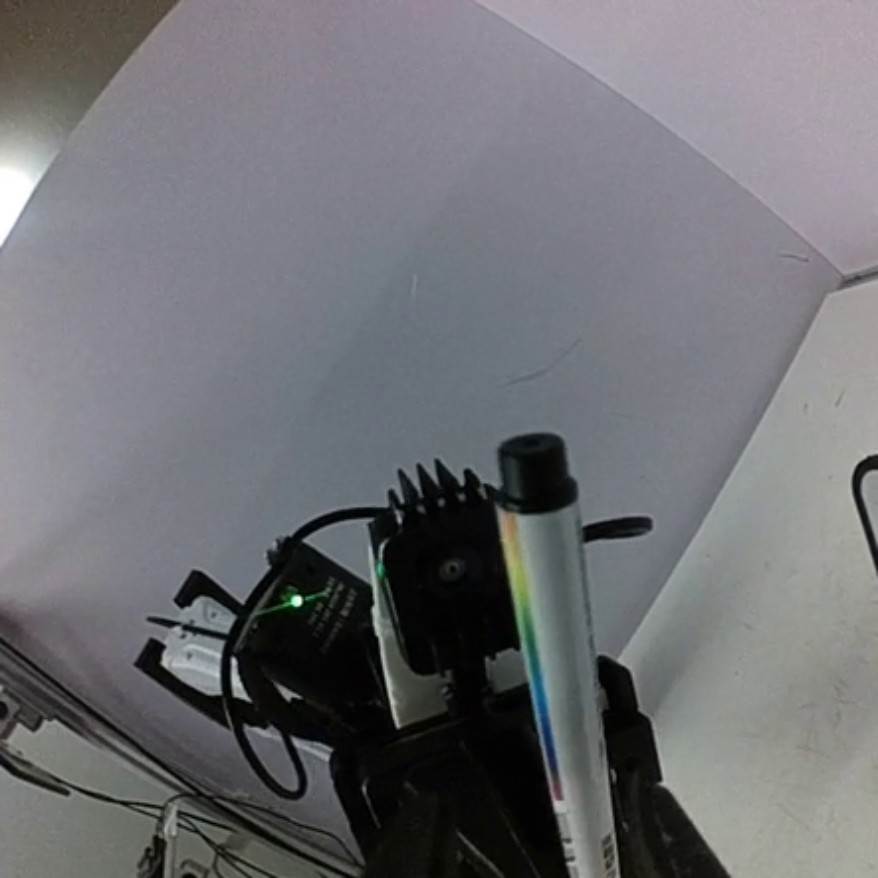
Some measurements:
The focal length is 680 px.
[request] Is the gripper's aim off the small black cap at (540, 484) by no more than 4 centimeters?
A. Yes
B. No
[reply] B
